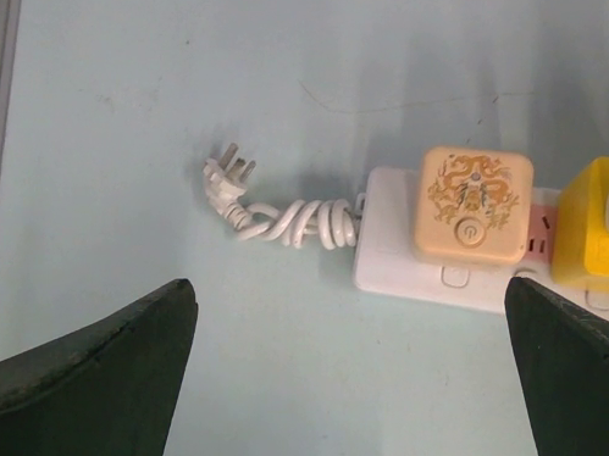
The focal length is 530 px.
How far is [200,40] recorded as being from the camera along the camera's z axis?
0.402 metres

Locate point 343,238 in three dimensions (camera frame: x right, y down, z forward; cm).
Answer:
(2.6, 0.7, 33.4)

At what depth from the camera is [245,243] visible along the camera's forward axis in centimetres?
36.7

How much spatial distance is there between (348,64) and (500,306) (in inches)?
7.82

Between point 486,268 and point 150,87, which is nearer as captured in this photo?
point 486,268

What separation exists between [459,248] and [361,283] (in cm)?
8.2

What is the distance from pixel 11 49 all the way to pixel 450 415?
435mm

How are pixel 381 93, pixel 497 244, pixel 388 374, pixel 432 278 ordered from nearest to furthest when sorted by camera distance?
pixel 497 244 → pixel 432 278 → pixel 388 374 → pixel 381 93

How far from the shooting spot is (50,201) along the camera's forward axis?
1.331 feet

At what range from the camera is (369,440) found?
32.7cm

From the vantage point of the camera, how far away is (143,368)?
11.6 centimetres

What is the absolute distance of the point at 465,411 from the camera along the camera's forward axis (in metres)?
0.318

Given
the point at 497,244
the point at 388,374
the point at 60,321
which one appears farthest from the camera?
the point at 60,321

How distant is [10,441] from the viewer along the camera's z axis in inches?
2.89

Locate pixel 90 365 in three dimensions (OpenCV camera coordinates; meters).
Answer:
(-0.036, 0.024, 0.094)

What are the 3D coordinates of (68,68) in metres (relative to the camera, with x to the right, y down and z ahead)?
(-0.180, -0.123, 0.422)

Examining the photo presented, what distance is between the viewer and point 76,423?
0.089 metres

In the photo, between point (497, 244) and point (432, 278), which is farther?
point (432, 278)

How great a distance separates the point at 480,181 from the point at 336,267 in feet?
0.421

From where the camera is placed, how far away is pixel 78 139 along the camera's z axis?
40.9 cm

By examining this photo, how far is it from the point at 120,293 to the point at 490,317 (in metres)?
0.253

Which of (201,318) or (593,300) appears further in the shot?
(201,318)

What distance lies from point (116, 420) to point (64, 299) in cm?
31.7
